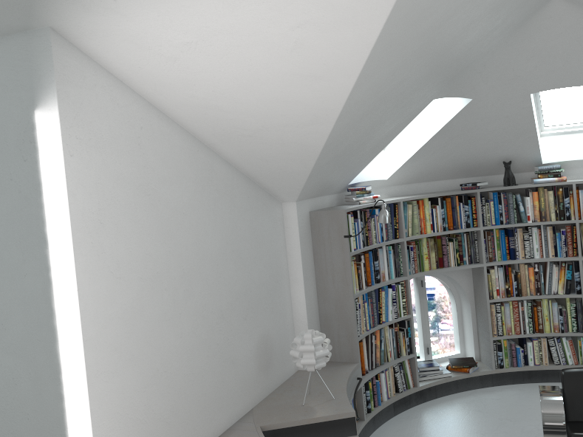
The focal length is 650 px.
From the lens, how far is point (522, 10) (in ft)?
15.1

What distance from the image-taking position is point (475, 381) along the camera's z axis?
6.91 metres

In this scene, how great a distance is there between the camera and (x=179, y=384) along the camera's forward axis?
414cm

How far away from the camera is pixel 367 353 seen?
6.23 meters

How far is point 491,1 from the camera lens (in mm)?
3851

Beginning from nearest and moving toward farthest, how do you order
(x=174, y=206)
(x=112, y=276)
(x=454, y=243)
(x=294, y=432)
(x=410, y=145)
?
1. (x=112, y=276)
2. (x=174, y=206)
3. (x=294, y=432)
4. (x=410, y=145)
5. (x=454, y=243)

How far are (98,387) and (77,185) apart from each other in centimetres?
106

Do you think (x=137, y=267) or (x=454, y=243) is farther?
(x=454, y=243)

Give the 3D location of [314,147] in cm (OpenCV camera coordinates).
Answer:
(16, -49, 448)

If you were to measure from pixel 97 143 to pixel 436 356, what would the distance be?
45.2 feet

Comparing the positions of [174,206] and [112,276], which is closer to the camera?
[112,276]

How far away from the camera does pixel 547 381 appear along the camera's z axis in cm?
692

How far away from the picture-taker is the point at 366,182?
6510 mm

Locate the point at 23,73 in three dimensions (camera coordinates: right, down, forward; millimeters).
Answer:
(-1393, -753, 3331)

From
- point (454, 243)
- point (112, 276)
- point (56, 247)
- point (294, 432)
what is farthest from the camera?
point (454, 243)

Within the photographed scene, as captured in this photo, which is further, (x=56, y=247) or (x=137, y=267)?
(x=137, y=267)

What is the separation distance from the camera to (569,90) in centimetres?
1848

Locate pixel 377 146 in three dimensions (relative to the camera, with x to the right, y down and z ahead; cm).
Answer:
(75, -63, 571)

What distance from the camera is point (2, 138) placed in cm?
343

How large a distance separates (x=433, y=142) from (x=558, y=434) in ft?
9.15

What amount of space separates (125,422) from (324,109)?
211cm

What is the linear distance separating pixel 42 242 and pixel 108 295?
0.45 m

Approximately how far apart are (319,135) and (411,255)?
8.86ft
